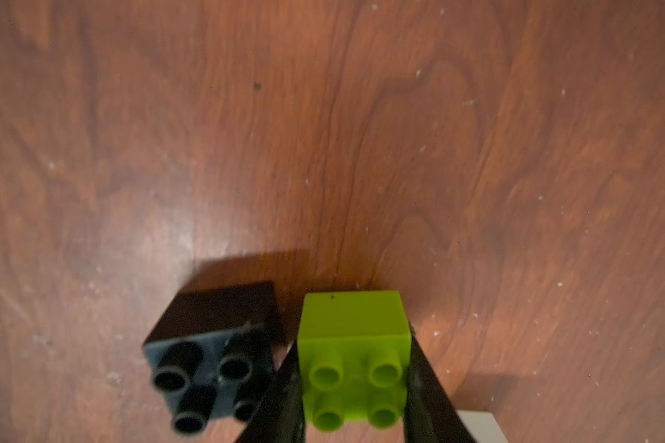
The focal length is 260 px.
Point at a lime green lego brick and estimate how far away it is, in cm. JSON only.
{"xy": [353, 336], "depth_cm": 7.2}
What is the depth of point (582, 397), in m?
0.14
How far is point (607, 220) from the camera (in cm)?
10.3
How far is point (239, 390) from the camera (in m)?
0.07
